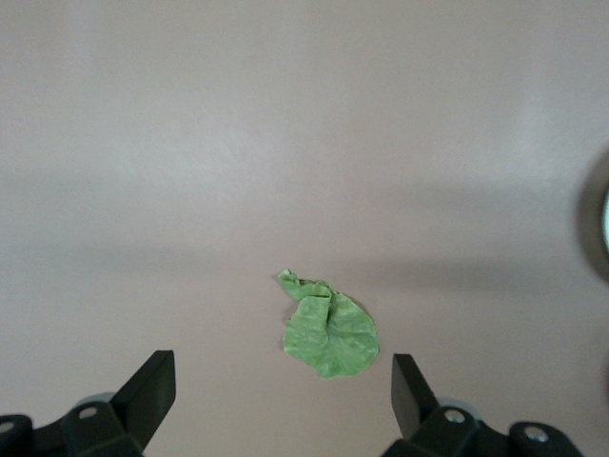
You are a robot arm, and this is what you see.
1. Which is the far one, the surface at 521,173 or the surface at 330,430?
Farther: the surface at 330,430
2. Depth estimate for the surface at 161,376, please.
Roughly 13.6 centimetres.
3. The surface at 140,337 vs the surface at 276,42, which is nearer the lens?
The surface at 276,42 is closer to the camera.
